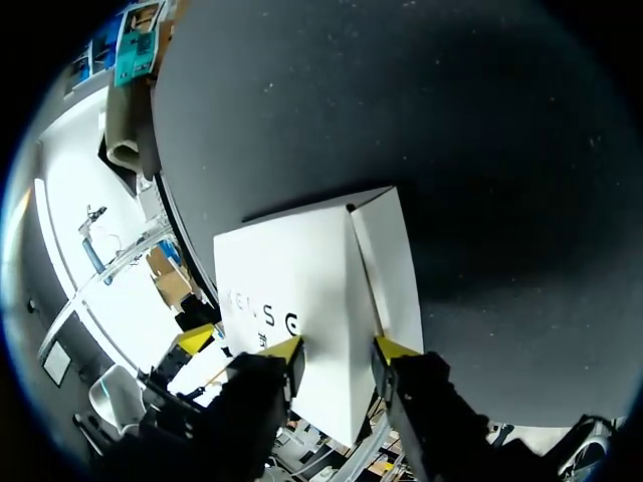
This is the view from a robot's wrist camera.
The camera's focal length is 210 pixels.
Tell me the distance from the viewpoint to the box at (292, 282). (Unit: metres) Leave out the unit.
0.115
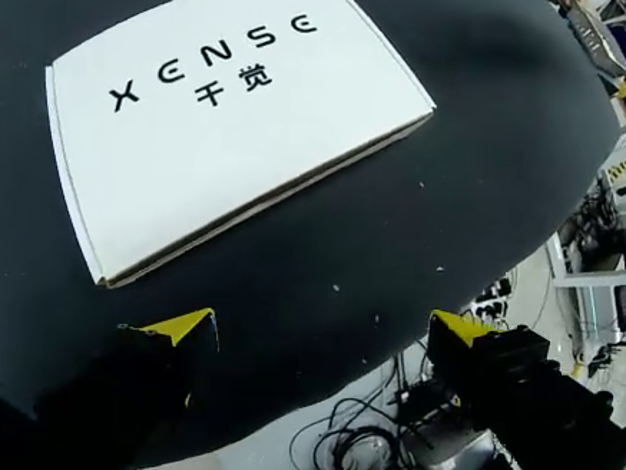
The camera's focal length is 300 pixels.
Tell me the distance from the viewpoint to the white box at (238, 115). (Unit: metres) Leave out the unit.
0.133
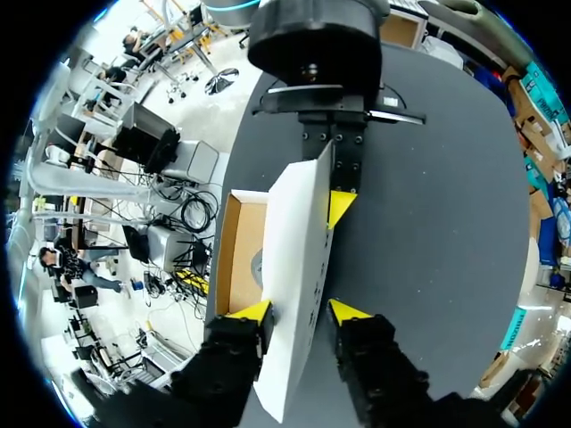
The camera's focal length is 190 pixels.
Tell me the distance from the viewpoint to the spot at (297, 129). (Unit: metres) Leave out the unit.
0.281
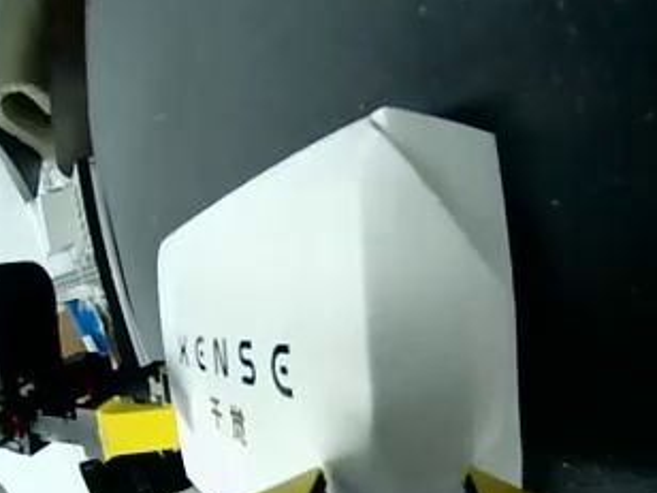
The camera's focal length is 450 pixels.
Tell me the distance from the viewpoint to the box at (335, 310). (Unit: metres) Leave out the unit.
0.102
